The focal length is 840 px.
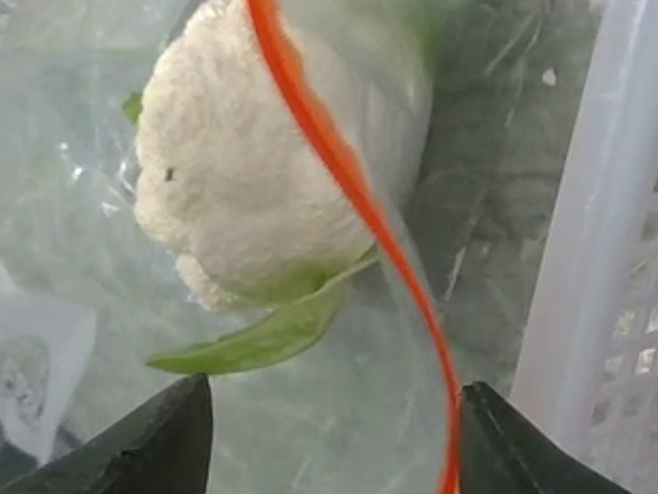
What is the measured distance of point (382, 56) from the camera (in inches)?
10.63

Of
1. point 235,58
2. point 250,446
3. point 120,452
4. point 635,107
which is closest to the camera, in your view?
point 120,452

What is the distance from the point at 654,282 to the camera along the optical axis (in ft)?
0.571

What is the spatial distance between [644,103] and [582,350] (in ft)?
0.162

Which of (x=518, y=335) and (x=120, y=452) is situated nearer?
(x=120, y=452)

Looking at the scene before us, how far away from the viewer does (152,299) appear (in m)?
0.394

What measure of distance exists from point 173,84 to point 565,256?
5.30 inches

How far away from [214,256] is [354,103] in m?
0.063

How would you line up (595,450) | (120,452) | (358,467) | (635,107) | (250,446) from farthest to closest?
(250,446) > (358,467) > (595,450) > (635,107) > (120,452)

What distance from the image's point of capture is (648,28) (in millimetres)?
151

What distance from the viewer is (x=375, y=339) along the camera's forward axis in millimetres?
324

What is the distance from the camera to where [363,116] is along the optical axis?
10.23 inches

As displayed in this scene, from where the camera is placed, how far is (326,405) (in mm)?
342

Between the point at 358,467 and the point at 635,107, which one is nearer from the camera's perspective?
the point at 635,107

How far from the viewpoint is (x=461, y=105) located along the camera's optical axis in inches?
11.54

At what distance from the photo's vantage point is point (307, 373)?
347 mm

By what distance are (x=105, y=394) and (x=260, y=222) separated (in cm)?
21.8

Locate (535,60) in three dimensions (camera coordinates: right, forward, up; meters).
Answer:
(0.068, 0.275, 0.061)

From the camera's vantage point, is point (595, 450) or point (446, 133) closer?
point (595, 450)

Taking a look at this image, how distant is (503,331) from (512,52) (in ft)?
0.310

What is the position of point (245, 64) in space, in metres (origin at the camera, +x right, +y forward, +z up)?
(-0.024, 0.243, 0.052)

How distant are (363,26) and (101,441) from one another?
18.7 centimetres

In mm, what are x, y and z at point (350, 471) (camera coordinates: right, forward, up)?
(9, 338, -92)
